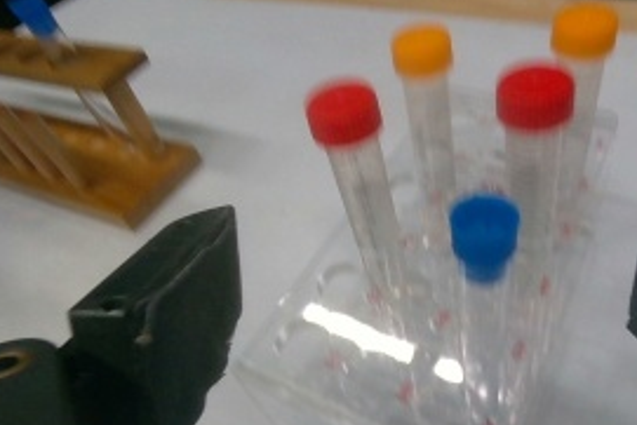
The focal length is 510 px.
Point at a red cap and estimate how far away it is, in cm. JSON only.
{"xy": [342, 106], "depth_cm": 14.2}
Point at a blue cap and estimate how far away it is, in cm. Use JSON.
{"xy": [483, 214], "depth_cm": 12.0}
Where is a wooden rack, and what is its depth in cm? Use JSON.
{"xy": [104, 167], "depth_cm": 33.4}
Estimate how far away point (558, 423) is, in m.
0.195
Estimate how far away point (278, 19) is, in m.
0.485
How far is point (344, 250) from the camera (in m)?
0.182
